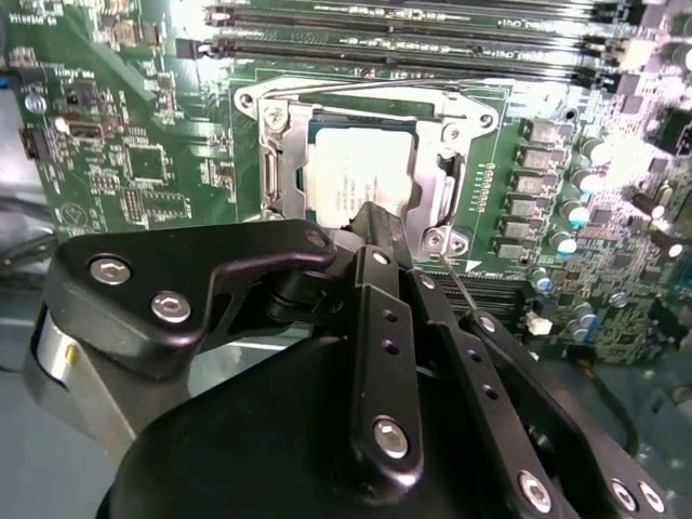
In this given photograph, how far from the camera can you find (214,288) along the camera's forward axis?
8.3 cm

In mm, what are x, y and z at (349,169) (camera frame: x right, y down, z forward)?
(2, -35, 171)

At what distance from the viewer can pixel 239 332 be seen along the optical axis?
0.10m

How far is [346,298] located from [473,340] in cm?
3.2

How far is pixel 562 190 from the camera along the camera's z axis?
17.9 cm

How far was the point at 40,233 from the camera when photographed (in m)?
0.23

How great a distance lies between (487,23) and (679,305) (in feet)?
0.51

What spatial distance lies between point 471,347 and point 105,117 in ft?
0.55

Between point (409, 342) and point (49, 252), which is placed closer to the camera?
point (409, 342)

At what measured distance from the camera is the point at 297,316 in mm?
109

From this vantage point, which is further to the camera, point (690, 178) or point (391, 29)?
point (690, 178)

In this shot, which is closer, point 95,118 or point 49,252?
point 95,118

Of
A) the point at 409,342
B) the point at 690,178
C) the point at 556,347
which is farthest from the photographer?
the point at 556,347

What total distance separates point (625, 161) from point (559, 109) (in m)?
0.04

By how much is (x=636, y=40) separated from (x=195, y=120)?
0.16 m

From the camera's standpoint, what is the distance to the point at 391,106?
16.5cm

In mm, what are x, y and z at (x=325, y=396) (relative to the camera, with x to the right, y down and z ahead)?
(-3, 24, 74)

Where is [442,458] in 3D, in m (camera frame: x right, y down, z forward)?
(0.016, 0.034, 0.071)

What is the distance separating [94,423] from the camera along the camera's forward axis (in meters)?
0.07

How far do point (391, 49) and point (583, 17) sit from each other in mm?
65

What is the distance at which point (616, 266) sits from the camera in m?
0.20

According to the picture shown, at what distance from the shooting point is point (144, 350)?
0.217ft

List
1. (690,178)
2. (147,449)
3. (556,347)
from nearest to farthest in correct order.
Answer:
(147,449) < (690,178) < (556,347)
